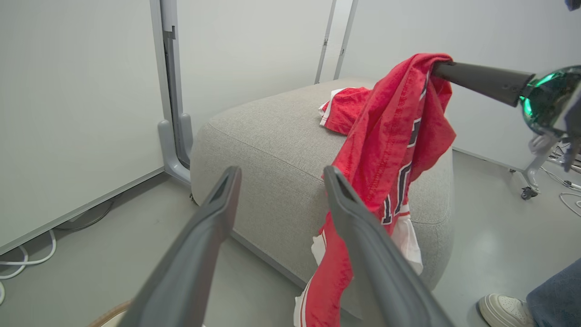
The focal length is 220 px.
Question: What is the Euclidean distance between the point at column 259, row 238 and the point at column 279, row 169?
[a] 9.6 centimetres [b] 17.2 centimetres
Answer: b

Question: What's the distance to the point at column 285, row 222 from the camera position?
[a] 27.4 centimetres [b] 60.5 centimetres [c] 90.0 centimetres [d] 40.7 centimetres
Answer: d

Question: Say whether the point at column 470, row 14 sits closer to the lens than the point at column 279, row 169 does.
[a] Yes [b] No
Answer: b

